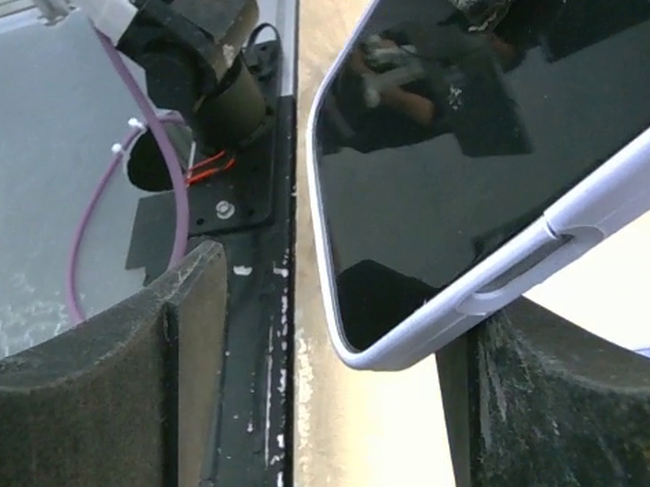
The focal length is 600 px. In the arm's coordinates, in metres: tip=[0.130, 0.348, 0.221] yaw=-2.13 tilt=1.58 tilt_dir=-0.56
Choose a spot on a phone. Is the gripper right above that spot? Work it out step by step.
Phone: at (525, 132)
Spot straight below the gripper: (326, 251)
Error right in the image ≈ 0.047 m
Error up in the image ≈ -0.025 m (measured parallel to the ground, though from here the point appears above the landing spot)
Image right, in the arm's axes = (cos(yaw), sin(yaw)) = (cos(-2.13), sin(-2.13)) = (-0.531, -0.848)
Image up, in the arm's axes = (-sin(yaw), cos(yaw)) = (0.848, -0.531)
Move = error right × image right + error up × image up = 0.047 × (-0.531, -0.848) + (-0.025) × (0.848, -0.531) = (-0.046, -0.027) m
New position = tip + move = (0.130, 0.348) + (-0.046, -0.027) = (0.084, 0.321) m
Distance to move = √((-0.046)² + (-0.027)²) = 0.053 m
Lined up (within 0.02 m)? 0.053 ≥ 0.02, so no
